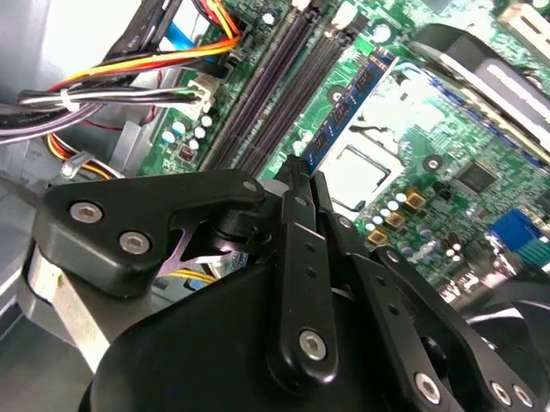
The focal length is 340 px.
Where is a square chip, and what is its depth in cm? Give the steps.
Pixel: (474, 176)
Endpoints: (468, 187), (484, 168)
Apparent size = √((484 - 468)² + (187 - 168)²) = 25 px
Physical size ≈ 1.5 cm
Depth = focal length · physical size / apparent size = 340 · 1.5 / 25 = 20.4 cm
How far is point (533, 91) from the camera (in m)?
0.12
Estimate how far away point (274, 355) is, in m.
0.06
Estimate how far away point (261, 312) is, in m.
0.08
